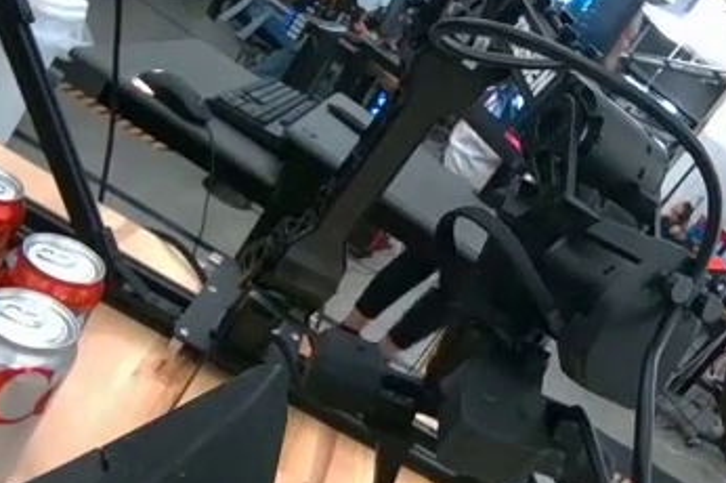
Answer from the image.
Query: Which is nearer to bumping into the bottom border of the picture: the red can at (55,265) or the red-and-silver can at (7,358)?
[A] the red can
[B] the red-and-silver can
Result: B
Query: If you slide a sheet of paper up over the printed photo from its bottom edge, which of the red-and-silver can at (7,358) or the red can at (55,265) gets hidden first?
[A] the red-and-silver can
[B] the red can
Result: A
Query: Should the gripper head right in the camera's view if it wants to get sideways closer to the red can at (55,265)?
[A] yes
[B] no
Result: B
